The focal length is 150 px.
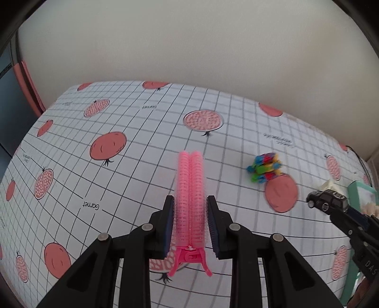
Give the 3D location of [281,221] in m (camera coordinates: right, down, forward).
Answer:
(0.124, 0.078, 0.154)

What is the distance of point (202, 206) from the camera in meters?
0.104

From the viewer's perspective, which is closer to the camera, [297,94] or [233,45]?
[233,45]

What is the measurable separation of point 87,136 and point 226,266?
29.8 centimetres

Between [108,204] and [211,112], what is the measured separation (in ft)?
0.751

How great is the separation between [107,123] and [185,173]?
0.214m

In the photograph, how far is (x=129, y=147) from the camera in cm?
21.1

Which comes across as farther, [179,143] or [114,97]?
[114,97]

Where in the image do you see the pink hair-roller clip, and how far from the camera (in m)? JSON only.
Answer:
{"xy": [190, 204], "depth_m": 0.104}

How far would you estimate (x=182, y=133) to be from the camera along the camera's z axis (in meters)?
0.228

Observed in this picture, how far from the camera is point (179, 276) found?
122 mm

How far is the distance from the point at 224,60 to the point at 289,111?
9.24 inches

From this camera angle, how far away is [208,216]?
0.100m

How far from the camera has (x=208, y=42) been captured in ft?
0.851

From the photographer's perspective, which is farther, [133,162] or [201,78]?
[201,78]

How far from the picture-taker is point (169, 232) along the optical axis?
0.265 feet

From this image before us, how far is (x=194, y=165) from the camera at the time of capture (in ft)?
0.388

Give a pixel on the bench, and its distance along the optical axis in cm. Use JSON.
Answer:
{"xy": [132, 180], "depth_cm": 18.2}

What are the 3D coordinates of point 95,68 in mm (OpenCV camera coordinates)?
(-340, -344, 366)
